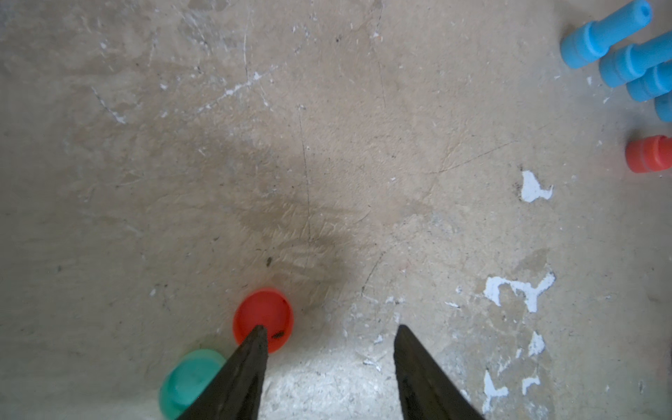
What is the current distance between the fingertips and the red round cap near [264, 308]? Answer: 0.036 meters
